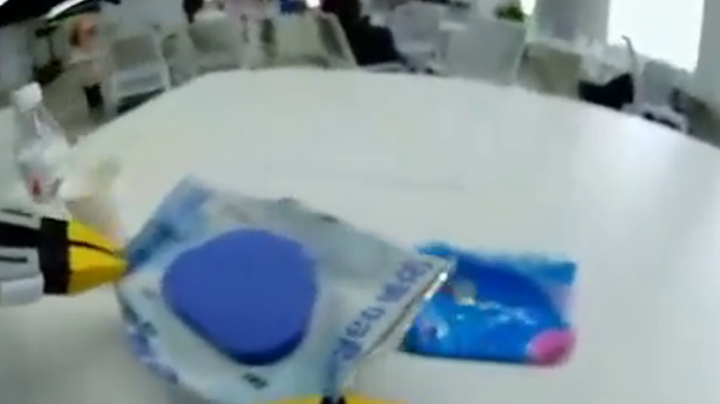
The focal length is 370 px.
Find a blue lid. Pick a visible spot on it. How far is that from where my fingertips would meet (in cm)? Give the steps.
Where the fingertips would meet: pixel (355, 383), depth ≈ 12.8 cm
Blue lid: pixel (242, 288), depth ≈ 18.4 cm
Forward = object depth - fingertip depth = 18.4 - 12.8 = 5.6 cm
Right of the fingertips ≈ -5.4 cm
Down from the fingertips ≈ -2.7 cm
Straight-line distance = √(forward² + right² + down²) = √(5.6² + (-5.4)² + (-2.7)²) = 8.2 cm
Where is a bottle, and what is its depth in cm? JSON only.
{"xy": [40, 139], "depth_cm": 26.4}
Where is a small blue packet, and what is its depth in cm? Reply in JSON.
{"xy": [500, 309], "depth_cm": 23.3}
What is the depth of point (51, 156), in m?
0.276
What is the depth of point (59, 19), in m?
3.681
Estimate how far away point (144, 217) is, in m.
0.369
